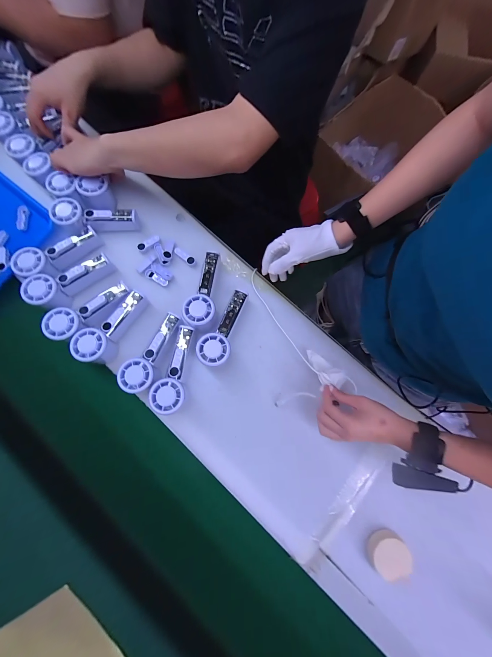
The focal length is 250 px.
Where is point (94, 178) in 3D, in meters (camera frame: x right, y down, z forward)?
(-0.291, -0.287, 0.476)

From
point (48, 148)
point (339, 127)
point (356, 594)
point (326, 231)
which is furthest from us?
point (339, 127)

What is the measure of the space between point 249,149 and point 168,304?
0.307 metres

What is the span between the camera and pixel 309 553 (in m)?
0.415

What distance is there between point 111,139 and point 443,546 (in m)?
0.882

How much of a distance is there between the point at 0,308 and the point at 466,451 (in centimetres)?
85.4

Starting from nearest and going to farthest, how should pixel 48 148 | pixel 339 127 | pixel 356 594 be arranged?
1. pixel 356 594
2. pixel 48 148
3. pixel 339 127

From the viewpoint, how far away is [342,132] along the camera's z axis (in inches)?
49.03

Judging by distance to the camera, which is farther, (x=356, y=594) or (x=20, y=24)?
(x=20, y=24)

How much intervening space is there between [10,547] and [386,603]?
0.608m

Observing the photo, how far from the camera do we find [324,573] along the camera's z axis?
0.413m

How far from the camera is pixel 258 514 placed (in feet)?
1.413

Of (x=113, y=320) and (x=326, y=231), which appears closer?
(x=326, y=231)

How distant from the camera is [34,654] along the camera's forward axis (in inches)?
3.46

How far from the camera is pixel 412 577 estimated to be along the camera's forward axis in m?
0.402

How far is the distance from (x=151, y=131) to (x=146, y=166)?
51mm

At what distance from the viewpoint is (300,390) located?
457 mm

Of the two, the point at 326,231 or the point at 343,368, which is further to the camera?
the point at 343,368

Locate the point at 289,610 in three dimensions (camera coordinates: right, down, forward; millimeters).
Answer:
(100, 645, 567)

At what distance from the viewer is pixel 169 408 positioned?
40.4 centimetres

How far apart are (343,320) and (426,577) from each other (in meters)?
0.453

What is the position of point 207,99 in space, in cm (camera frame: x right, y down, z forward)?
(-9.0, -53.6, 58.0)

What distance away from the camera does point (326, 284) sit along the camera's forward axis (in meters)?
0.599
